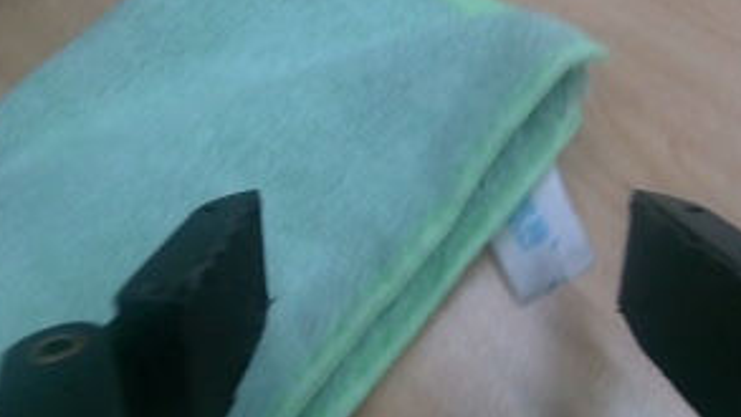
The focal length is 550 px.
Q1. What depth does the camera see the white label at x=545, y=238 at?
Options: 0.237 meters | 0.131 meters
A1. 0.131 meters

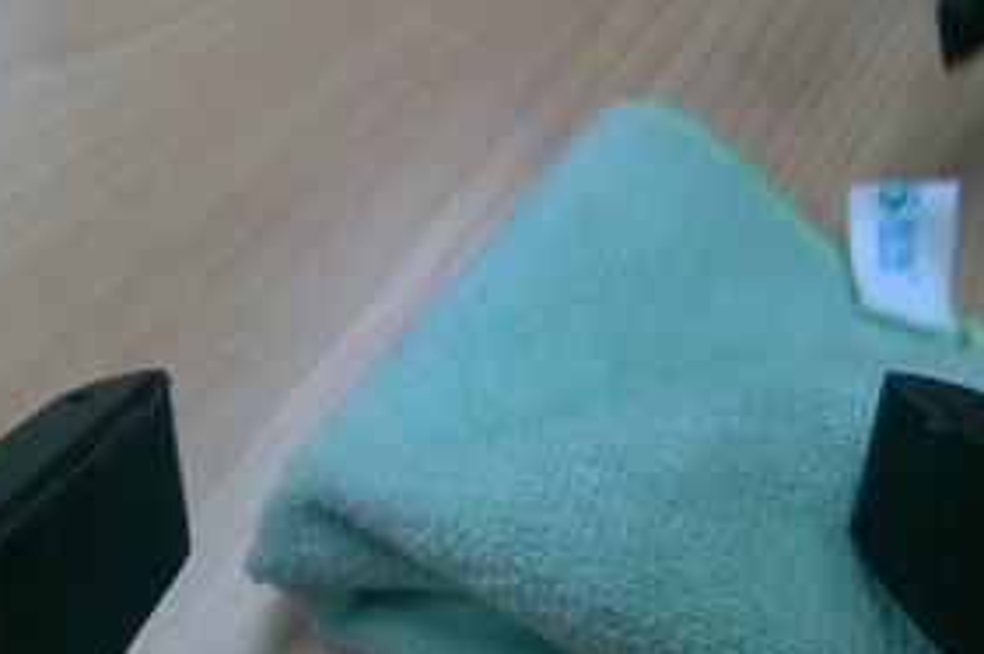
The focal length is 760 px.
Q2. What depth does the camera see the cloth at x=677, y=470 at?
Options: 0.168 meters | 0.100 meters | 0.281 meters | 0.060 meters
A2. 0.100 meters

